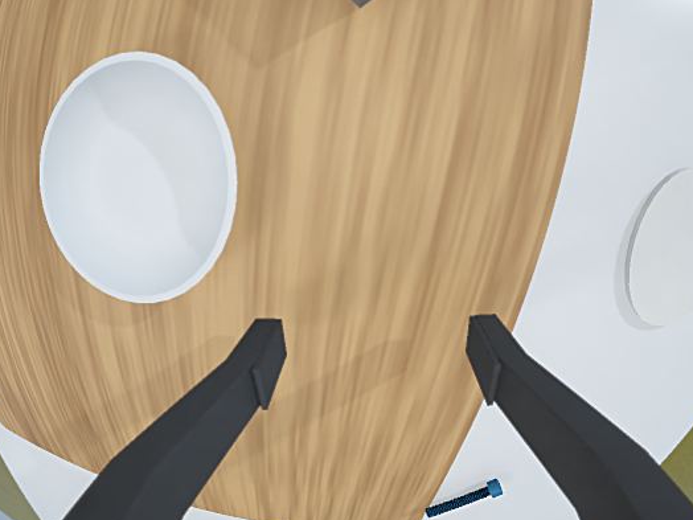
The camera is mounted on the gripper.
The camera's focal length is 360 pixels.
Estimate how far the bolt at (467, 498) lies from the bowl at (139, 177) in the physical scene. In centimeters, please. 25.4
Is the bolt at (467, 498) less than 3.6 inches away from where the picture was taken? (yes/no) No.
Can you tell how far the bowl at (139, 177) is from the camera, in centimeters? 12.7
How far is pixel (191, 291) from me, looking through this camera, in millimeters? 148
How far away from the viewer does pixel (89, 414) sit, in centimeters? 18.4
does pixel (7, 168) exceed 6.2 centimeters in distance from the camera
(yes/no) Yes.
